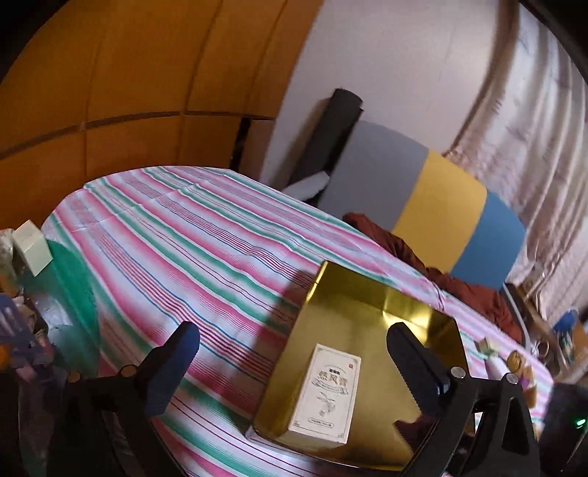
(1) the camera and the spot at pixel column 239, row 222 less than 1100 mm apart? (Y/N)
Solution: Y
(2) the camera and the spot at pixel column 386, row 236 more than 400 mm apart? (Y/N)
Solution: Y
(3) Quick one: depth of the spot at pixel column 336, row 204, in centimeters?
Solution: around 104.9 cm
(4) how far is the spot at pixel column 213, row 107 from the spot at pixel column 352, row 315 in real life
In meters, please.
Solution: around 0.905 m
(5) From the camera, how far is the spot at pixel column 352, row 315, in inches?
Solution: around 13.5 in
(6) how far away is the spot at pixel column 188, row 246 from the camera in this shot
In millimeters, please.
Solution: around 353 mm
